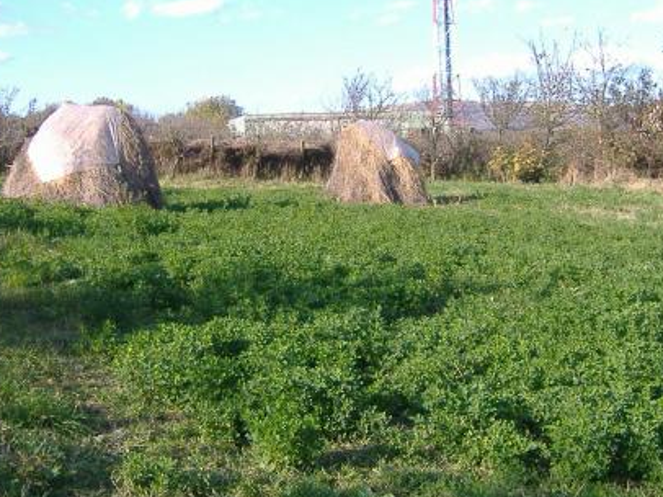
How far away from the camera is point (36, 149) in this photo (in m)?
15.9

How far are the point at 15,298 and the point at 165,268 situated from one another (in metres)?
1.48

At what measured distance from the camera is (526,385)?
568 cm

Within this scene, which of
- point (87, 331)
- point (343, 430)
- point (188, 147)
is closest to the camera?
point (343, 430)

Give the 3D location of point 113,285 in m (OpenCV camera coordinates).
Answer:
(-1.97, 0.33, 8.60)

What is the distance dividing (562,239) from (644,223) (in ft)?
12.1

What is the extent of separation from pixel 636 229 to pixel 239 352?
8538 mm

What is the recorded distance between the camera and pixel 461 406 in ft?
17.7

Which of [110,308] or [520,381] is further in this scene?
[110,308]

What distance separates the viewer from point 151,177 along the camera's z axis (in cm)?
1597

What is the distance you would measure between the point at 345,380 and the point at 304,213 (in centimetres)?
858

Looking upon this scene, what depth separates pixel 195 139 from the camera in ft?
84.1

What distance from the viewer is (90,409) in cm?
589

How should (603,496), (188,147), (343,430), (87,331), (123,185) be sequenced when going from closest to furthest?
1. (603,496)
2. (343,430)
3. (87,331)
4. (123,185)
5. (188,147)

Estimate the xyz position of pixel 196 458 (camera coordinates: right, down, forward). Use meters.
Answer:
(-0.72, 1.12, 5.13)

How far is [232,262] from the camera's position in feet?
30.3

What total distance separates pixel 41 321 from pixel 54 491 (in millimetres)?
3353

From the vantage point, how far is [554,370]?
19.5ft

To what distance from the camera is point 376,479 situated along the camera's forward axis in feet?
16.1

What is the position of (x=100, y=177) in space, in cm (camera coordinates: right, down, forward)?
(-373, -116, 1528)

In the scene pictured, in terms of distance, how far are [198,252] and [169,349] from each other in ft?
12.8

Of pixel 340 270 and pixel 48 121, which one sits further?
pixel 48 121
